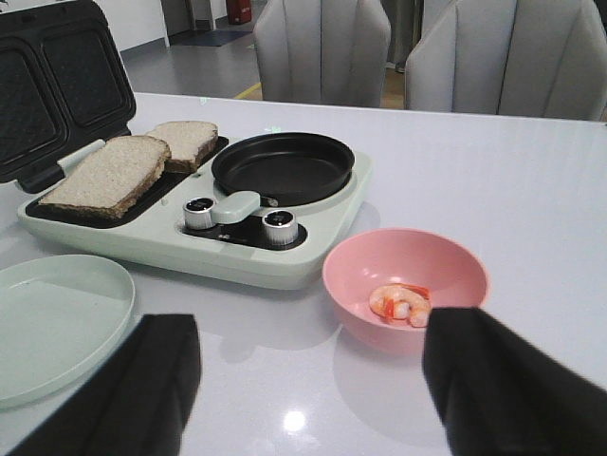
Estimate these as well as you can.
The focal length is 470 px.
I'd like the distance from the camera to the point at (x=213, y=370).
The camera is 38 centimetres from the point at (x=213, y=370).
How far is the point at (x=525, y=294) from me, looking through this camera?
Roughly 44 centimetres.
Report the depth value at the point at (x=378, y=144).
Roughly 76 centimetres from the viewpoint.
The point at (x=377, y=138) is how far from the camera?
It's roughly 78 centimetres from the lens.
